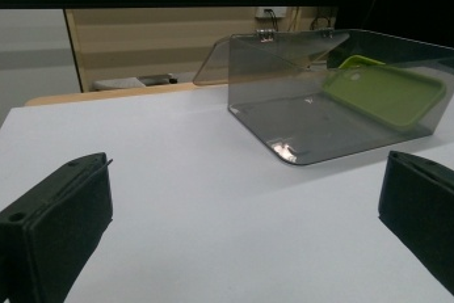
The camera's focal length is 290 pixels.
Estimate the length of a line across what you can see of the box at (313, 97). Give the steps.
True span ≈ 25.6 cm
Opposite edges: (228, 99), (451, 94)
Span in pixels = √((451 - 228)² + (99 - 94)²) = 223 px
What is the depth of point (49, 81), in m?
1.265
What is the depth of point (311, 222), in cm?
22.1
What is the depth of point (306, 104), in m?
0.253
